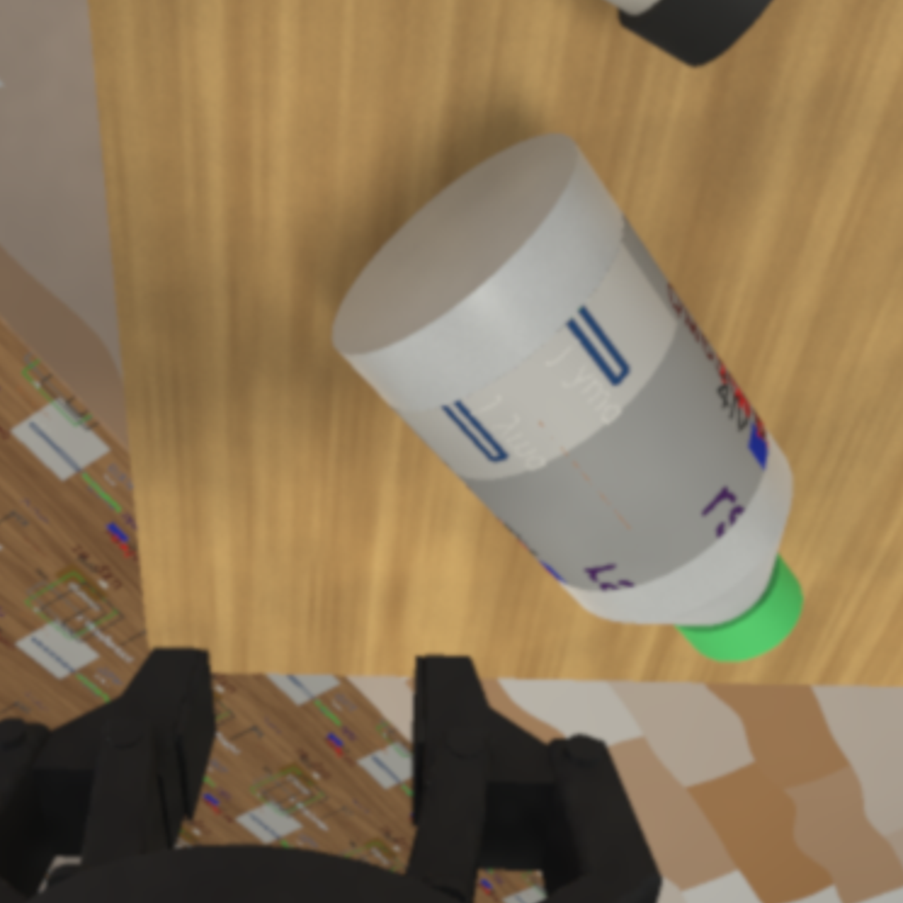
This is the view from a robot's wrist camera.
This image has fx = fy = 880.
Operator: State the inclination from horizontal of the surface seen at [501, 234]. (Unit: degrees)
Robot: 90
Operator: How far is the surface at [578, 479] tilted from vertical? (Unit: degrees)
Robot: 80
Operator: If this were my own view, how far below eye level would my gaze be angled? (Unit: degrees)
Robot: 58
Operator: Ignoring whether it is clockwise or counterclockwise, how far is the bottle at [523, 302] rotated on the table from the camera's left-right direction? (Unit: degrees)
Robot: 53
